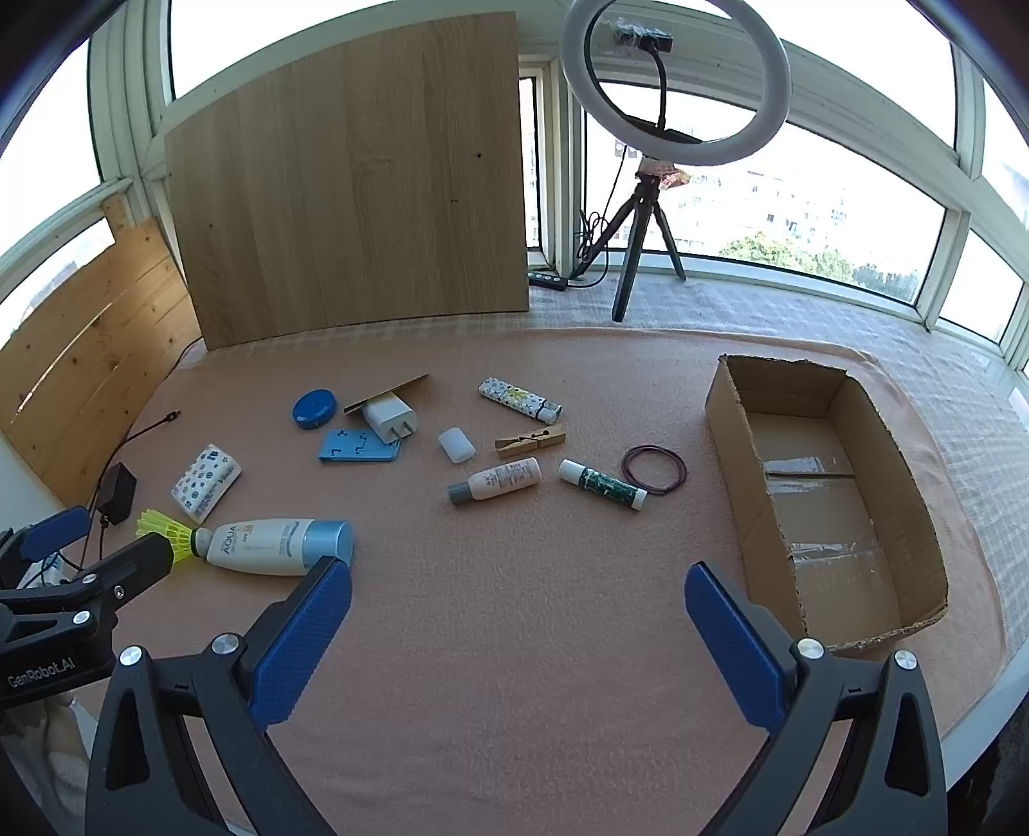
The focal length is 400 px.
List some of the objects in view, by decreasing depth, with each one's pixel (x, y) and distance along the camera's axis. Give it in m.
- blue round lid: [317, 407]; 0.368 m
- blue card: [362, 444]; 0.339 m
- wooden clothespin: [555, 434]; 0.329 m
- white power adapter: [390, 417]; 0.328 m
- white patterned tissue pack: [212, 472]; 0.297 m
- green glue stick: [590, 480]; 0.294 m
- white lotion bottle: [502, 479]; 0.293 m
- white lotion bottle: [282, 546]; 0.247 m

